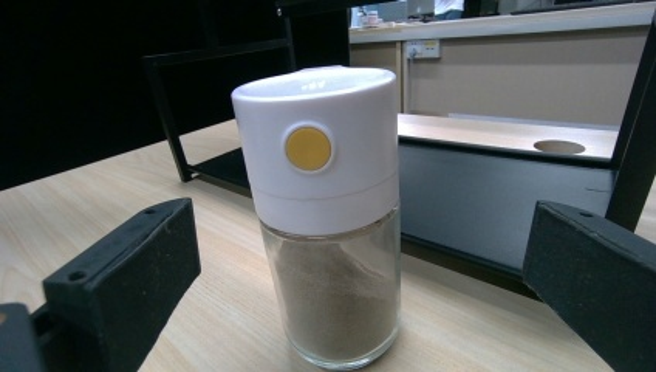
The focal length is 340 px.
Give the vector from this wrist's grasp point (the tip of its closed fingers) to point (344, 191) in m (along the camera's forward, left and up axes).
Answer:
(0.010, 0.003, 0.005)

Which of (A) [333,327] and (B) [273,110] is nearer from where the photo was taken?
(B) [273,110]

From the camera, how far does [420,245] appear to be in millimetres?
235

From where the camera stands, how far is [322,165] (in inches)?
4.58

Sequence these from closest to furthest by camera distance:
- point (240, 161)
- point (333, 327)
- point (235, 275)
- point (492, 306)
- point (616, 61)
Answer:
1. point (333, 327)
2. point (492, 306)
3. point (235, 275)
4. point (240, 161)
5. point (616, 61)

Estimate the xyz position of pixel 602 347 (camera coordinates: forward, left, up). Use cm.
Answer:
(6.7, -5.5, -3.2)

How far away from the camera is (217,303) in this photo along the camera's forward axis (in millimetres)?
219

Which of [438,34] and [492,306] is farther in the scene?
[438,34]

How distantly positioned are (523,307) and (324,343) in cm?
11.6

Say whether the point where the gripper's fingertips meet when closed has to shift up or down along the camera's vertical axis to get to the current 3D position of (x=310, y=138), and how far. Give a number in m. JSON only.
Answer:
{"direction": "up", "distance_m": 0.022}

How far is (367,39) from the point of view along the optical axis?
1.770 metres

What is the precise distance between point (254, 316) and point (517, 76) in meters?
1.606

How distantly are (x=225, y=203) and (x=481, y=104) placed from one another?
1.541 m

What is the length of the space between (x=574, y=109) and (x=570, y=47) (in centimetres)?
24.9

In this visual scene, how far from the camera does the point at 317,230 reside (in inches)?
5.09

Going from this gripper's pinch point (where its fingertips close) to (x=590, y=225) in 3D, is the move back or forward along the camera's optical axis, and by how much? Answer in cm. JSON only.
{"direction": "back", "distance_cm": 4.1}

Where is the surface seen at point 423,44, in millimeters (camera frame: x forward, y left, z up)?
(1620, -463, 684)

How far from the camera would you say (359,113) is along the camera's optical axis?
0.367ft

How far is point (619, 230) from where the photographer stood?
6.9 centimetres

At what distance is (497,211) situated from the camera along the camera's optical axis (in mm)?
266

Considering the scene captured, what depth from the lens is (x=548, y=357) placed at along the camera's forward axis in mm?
159

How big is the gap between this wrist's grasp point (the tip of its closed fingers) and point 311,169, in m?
0.019

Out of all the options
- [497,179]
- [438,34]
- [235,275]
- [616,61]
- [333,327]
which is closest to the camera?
[333,327]

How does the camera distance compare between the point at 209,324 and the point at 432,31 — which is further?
the point at 432,31

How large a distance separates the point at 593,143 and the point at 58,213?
0.624m

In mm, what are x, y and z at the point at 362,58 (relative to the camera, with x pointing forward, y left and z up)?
(1863, -197, 707)

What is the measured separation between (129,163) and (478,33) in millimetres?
1481
